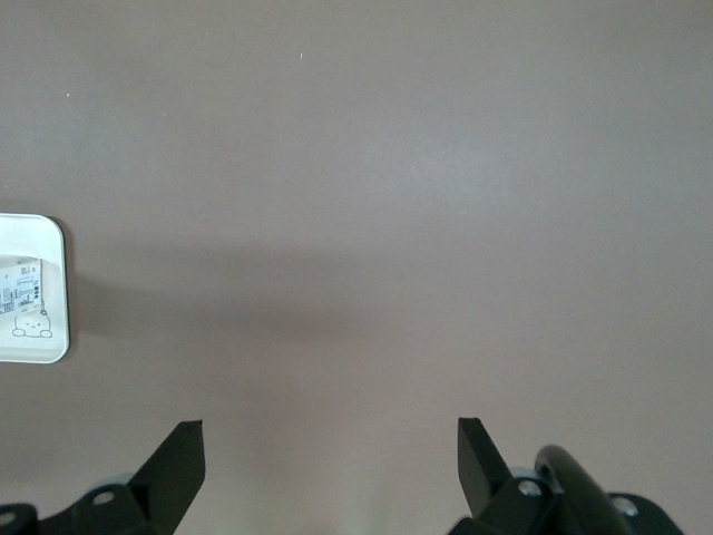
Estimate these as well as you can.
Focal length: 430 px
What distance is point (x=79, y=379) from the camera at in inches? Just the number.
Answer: 25.5
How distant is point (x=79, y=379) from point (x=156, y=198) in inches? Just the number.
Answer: 12.0
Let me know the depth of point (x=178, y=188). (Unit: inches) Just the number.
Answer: 23.5
